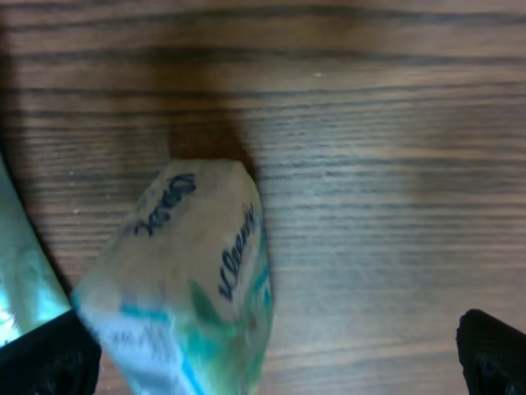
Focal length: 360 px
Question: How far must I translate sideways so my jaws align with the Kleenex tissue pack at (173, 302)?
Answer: 2.0cm left

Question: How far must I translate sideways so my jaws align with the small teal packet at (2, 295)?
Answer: 8.4cm left

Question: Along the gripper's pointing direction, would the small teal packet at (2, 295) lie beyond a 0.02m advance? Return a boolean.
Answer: false

